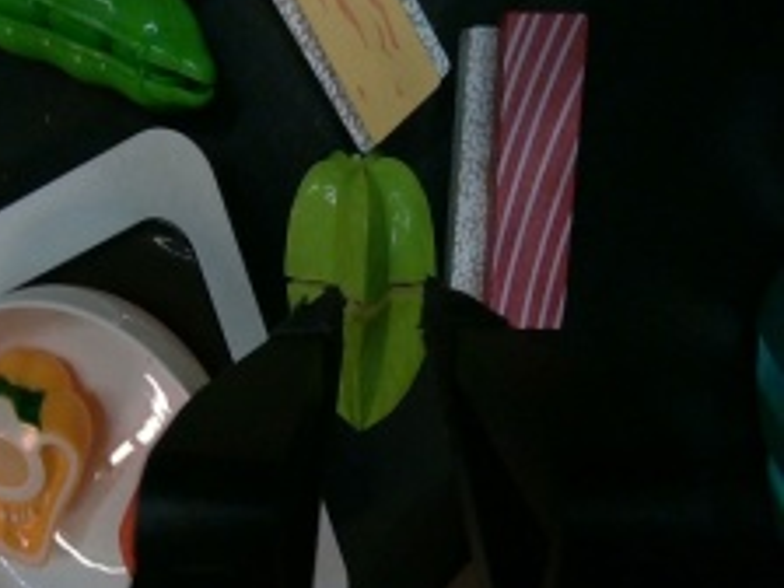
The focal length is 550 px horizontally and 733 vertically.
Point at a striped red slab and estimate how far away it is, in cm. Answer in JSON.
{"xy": [523, 169], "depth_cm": 17.6}
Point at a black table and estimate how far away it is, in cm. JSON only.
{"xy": [677, 78], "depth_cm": 19.4}
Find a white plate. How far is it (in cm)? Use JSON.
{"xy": [124, 390], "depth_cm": 18.2}
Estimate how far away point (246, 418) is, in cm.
8.4
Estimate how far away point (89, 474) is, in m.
0.187
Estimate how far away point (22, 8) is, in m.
0.178
